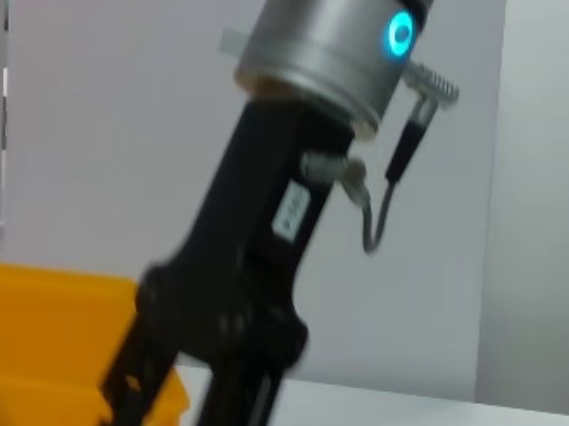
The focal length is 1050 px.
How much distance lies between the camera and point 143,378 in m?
0.43

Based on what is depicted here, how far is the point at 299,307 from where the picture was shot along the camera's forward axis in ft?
2.73

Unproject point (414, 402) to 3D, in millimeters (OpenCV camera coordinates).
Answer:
(96, 141, 776)

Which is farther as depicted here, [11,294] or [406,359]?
[406,359]

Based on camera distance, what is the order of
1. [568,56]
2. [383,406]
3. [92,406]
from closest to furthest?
1. [92,406]
2. [383,406]
3. [568,56]

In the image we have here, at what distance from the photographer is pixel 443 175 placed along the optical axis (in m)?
0.80

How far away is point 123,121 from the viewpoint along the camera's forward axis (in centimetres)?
84.8

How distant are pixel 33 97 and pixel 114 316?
37.6 cm

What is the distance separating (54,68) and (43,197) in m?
0.11

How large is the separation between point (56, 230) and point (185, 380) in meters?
0.17

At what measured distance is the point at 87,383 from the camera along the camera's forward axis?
543mm

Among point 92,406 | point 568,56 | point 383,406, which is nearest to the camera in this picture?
point 92,406

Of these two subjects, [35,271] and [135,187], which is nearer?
[35,271]

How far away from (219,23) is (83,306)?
0.35m

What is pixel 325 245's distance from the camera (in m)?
0.82

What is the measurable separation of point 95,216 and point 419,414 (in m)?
0.31

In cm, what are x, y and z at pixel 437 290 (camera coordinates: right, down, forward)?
(11.7, 6.0, 80.8)

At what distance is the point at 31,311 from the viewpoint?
0.55 m

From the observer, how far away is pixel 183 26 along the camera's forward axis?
2.719 ft

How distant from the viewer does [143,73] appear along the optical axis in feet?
2.75

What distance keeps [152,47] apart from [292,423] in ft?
1.05

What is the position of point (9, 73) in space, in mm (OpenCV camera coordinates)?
(-224, -114, 862)
